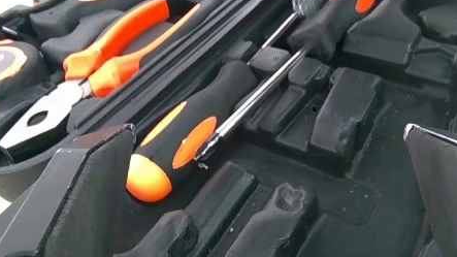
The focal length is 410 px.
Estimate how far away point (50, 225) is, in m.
0.062
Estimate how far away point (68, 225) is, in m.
0.066
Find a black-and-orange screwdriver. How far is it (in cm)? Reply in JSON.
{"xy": [187, 136], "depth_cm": 17.6}
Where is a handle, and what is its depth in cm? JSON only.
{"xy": [161, 162], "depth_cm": 16.7}
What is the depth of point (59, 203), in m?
0.066
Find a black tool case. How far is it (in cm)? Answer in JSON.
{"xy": [298, 235], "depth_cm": 14.6}
